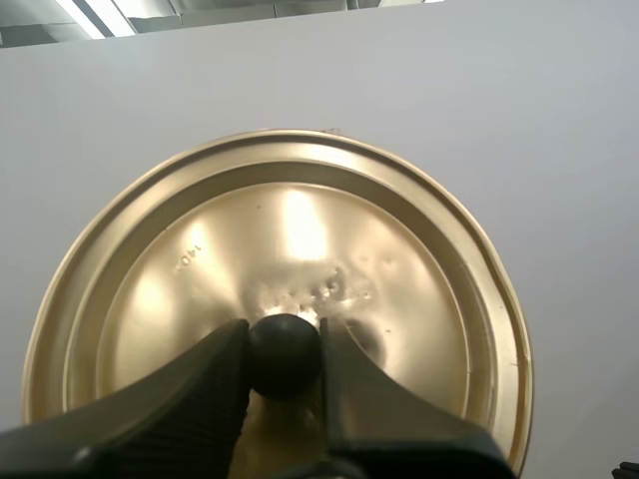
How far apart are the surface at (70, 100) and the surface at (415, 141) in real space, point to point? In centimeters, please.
32.5 centimeters.

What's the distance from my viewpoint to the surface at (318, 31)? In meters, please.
0.366 meters.

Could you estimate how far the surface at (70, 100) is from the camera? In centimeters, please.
35.1 centimeters.

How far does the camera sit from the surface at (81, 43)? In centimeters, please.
35.0 centimeters.

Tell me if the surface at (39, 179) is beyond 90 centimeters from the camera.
No.

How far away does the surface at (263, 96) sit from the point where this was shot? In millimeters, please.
366 millimeters.

